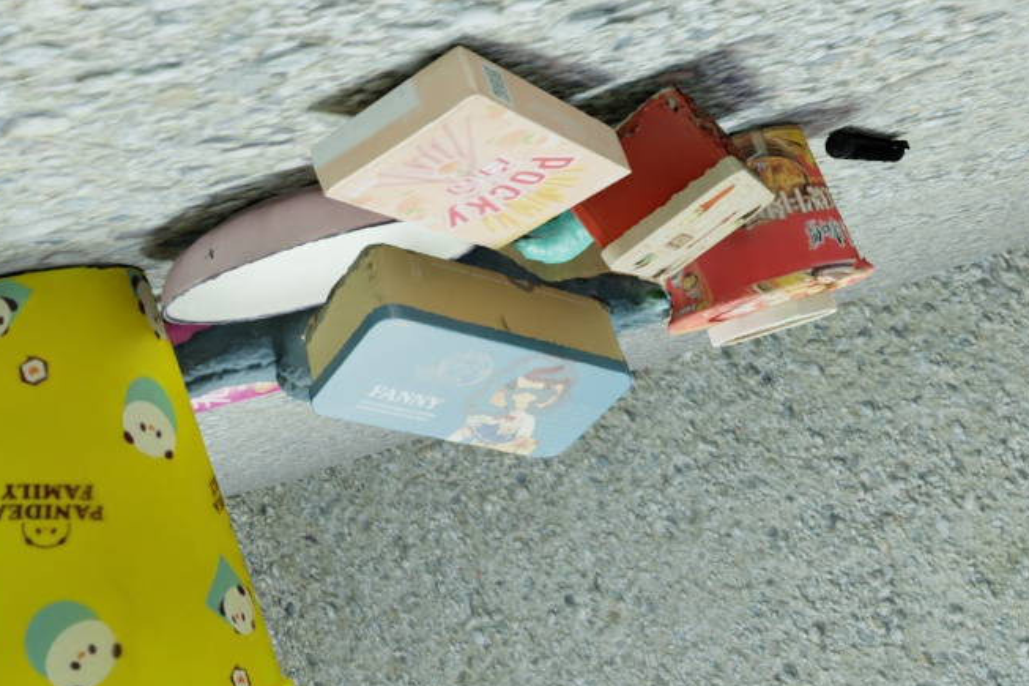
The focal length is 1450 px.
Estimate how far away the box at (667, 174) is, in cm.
80.3
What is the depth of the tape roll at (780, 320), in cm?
97.5
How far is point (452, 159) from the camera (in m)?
0.655
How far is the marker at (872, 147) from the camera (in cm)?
106.1
